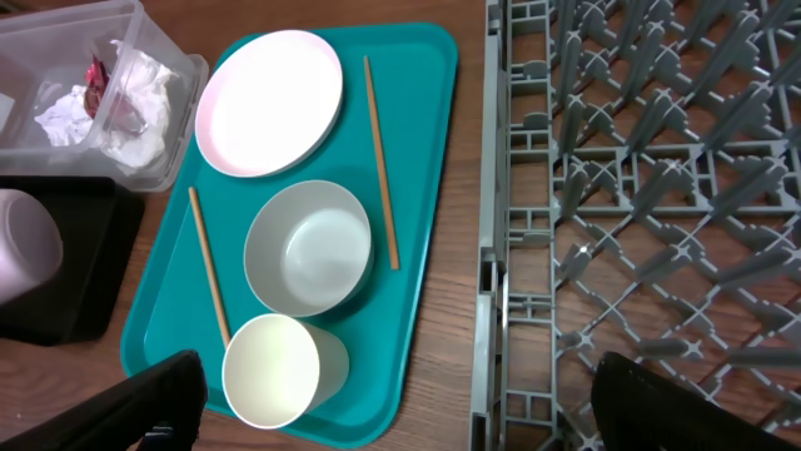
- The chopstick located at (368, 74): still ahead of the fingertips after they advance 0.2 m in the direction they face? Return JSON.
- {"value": true}
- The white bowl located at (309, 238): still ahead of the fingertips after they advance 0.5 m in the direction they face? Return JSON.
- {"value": false}
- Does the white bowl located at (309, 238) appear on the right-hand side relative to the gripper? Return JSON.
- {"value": false}
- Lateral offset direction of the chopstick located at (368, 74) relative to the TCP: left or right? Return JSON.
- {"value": "left"}
